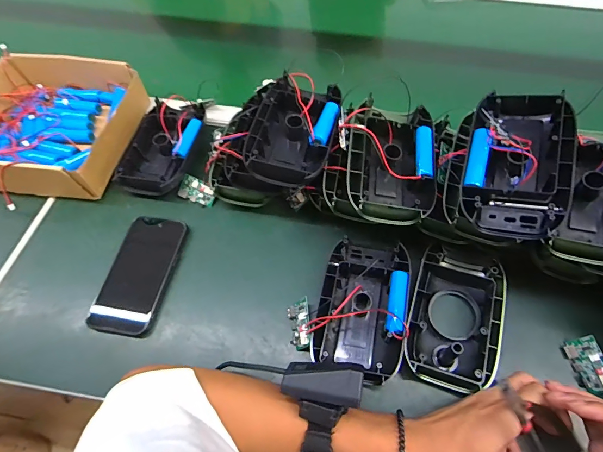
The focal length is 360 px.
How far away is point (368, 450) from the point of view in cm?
29.9

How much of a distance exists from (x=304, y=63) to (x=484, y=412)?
0.924 meters

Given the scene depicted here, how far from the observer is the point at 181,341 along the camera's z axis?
0.420 meters

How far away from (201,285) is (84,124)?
0.327 metres

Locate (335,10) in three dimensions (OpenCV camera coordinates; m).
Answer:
(0.086, -0.524, 0.859)

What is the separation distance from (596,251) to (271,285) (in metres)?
0.347

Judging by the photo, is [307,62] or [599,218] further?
[307,62]

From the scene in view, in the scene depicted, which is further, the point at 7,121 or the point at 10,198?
the point at 7,121

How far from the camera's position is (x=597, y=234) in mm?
324

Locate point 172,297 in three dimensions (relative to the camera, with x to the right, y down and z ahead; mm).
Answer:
(-154, 86, 450)

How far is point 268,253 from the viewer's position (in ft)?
1.564

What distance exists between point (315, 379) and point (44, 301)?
1.168 ft

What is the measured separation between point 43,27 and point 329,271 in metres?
1.349

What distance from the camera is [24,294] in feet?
1.525

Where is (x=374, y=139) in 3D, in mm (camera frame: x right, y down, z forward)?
(78, -91, 369)

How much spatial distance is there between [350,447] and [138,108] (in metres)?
0.544

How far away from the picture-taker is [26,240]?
508mm

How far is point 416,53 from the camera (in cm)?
82.3

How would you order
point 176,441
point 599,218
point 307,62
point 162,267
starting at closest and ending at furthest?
point 176,441 < point 599,218 < point 162,267 < point 307,62

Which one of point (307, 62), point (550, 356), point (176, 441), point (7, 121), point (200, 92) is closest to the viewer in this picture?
point (176, 441)

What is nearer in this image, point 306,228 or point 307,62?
point 306,228

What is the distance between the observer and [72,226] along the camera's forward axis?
0.510 m

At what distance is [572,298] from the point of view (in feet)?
1.232
